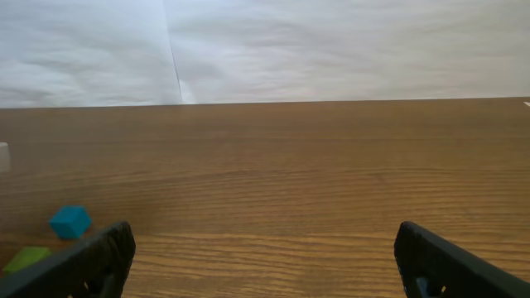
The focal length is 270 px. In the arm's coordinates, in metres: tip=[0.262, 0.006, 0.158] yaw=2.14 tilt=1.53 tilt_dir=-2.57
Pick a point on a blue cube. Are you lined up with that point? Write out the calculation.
Blue cube: pixel (69, 221)
Where the gripper would land if lowered straight down: below the image
Gap right in the image ≈ -0.232 m
Gap up in the image ≈ 0.149 m
Image right, in the arm's axes = (cos(yaw), sin(yaw)) = (cos(2.14), sin(2.14)) = (-0.539, 0.842)
Image up, in the arm's axes = (-sin(yaw), cos(yaw)) = (-0.842, -0.539)
Move = gap right · image right + gap up · image up = -0.232 · (-0.539, 0.842) + 0.149 · (-0.842, -0.539) = (0.000, -0.276) m
Goal = tip + move = (0.262, 0.006) + (0.000, -0.276) = (0.262, -0.270) m
Length of the move = √(0.000² + (-0.276)²) = 0.276 m
Lined up (within 0.02 m)? 0.276 ≥ 0.02, so no
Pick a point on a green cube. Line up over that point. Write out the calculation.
Green cube: pixel (25, 258)
Where the gripper would land if lowered straight down: below the image
Gap right in the image ≈ -0.240 m
Gap up in the image ≈ 0.096 m
Image right, in the arm's axes = (cos(yaw), sin(yaw)) = (cos(2.14), sin(2.14)) = (-0.539, 0.842)
Image up, in the arm's axes = (-sin(yaw), cos(yaw)) = (-0.842, -0.539)
Move = gap right · image right + gap up · image up = -0.240 · (-0.539, 0.842) + 0.096 · (-0.842, -0.539) = (0.049, -0.254) m
Goal = tip + move = (0.262, 0.006) + (0.049, -0.254) = (0.311, -0.248) m
Length of the move = √(0.049² + (-0.254)²) = 0.259 m
Lined up to begin with (within 0.02 m)? 0.259 ≥ 0.02, so no
